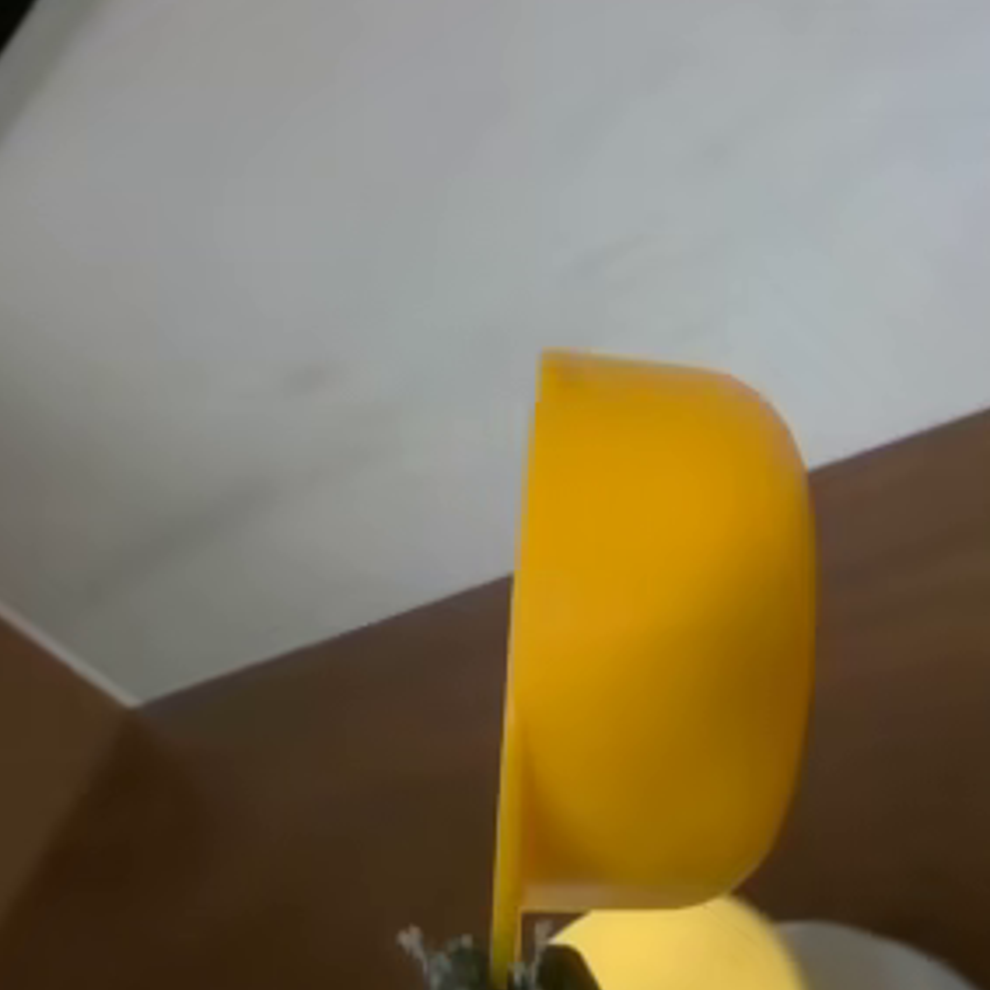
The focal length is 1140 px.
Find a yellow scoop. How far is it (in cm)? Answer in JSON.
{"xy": [662, 589], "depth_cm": 9.3}
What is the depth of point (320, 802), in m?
0.673
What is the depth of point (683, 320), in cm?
51.8
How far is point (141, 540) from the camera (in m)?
0.829
